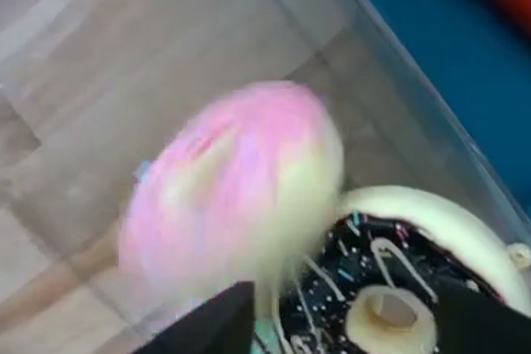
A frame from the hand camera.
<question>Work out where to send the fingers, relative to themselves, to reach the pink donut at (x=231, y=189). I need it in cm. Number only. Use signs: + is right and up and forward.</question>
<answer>-3.0, +2.0, +2.3</answer>
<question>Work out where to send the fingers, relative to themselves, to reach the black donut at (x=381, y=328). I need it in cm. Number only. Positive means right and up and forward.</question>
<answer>+1.4, -3.0, +3.2</answer>
